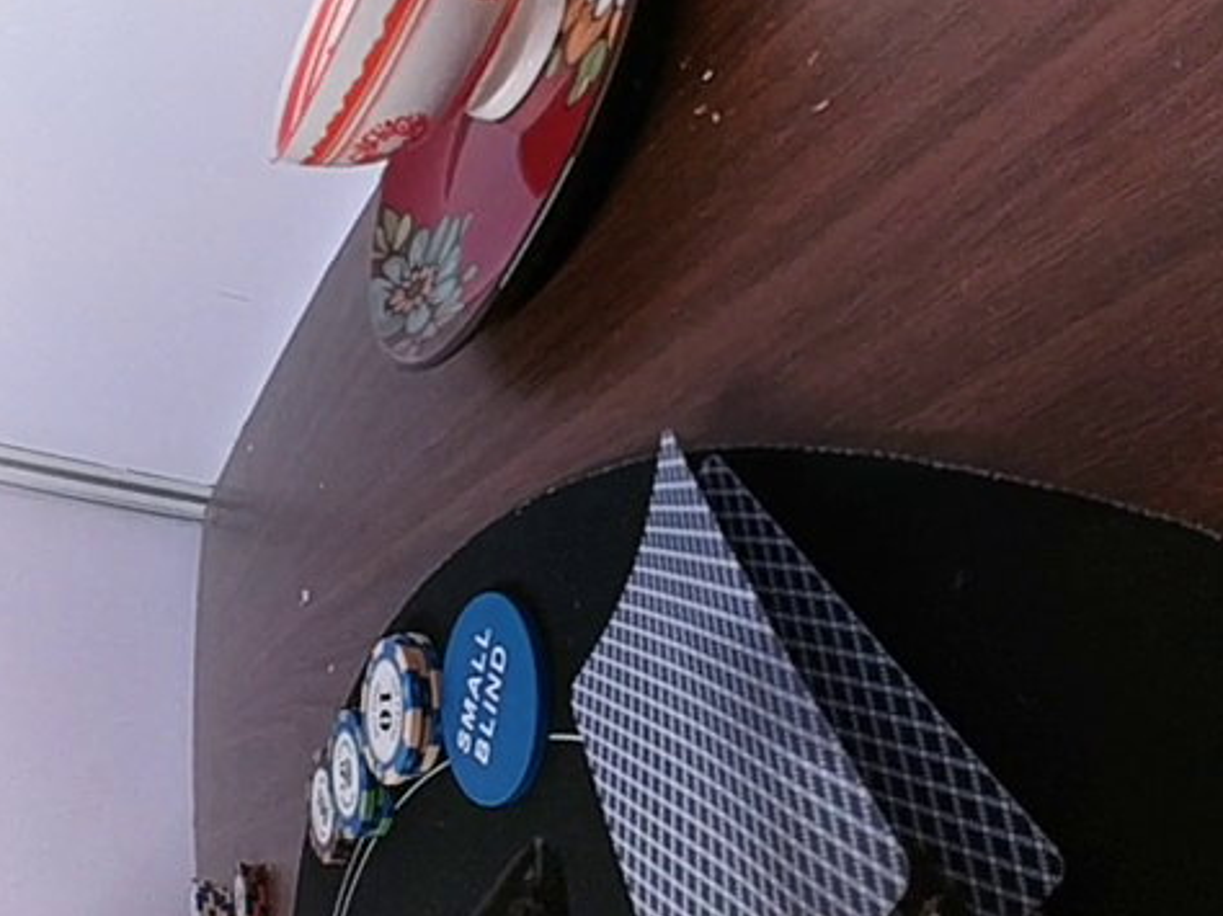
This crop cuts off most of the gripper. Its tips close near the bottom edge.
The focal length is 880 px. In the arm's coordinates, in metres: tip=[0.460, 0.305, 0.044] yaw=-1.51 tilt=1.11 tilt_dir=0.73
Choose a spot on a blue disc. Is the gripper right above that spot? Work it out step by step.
Blue disc: pixel (494, 656)
Going straight down, the gripper lands at: (800, 873)
Error right in the image ≈ -0.095 m
Error up in the image ≈ 0.036 m
Image right, in the arm's axes = (cos(yaw), sin(yaw)) = (cos(-1.51), sin(-1.51)) = (0.061, -0.998)
Image up, in the arm's axes = (-sin(yaw), cos(yaw)) = (0.998, 0.061)
Move = error right · image right + error up · image up = -0.095 · (0.061, -0.998) + 0.036 · (0.998, 0.061) = (0.030, 0.097) m
New position = tip + move = (0.460, 0.305) + (0.030, 0.097) = (0.490, 0.402) m
Distance to move = √(0.030² + 0.097²) = 0.102 m
Lined up (within 0.02 m)? 0.102 ≥ 0.02, so no
